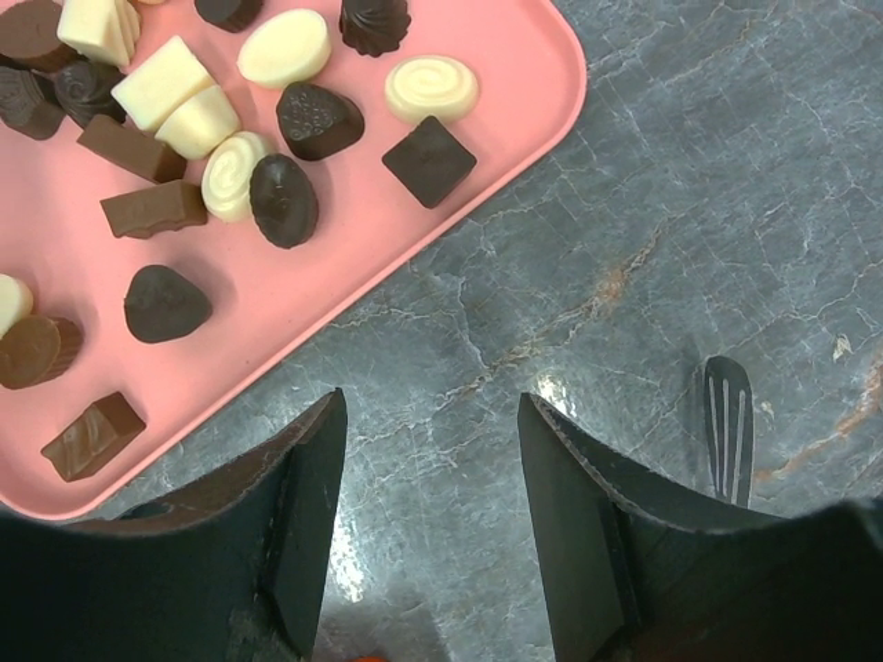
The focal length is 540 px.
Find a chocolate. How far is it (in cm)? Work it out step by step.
Pixel: (428, 162)
Edges: (406, 138), (455, 187)
Size in pixels = √((455 - 406)² + (187 - 138)²) = 69 px
Real size ≈ 2.7 cm
Distance from the camera = focal length × real size / size in pixels = 540 × 2.7 / 69 = 21.1 cm
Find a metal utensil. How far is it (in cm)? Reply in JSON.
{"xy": [727, 403], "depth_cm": 20.1}
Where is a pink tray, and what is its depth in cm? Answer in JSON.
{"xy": [273, 297], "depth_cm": 23.0}
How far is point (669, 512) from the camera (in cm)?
7.1
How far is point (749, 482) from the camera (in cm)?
21.3
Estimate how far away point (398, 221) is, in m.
0.23
